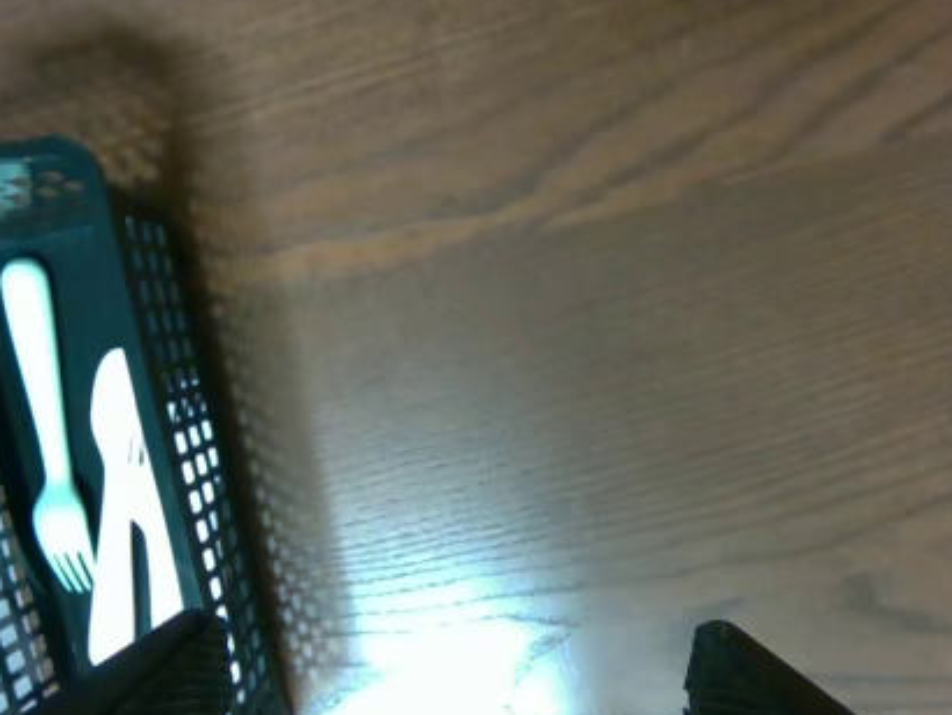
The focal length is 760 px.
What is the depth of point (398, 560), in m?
0.354
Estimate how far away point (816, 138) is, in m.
0.311
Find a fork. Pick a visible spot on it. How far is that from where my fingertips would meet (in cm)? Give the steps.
Where the fingertips would meet: at (451, 675), depth ~ 9.5 cm
Fork: at (59, 521), depth ~ 34.8 cm
Forward = object depth - fingertip depth = 34.8 - 9.5 = 25.3 cm
Right of the fingertips ~ -18.2 cm
Down from the fingertips ~ 2.2 cm
Straight-line distance = sqrt(forward**2 + right**2 + down**2) = sqrt(25.3**2 + (-18.2)**2 + 2.2**2) = 31.2 cm
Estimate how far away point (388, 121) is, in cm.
32.6
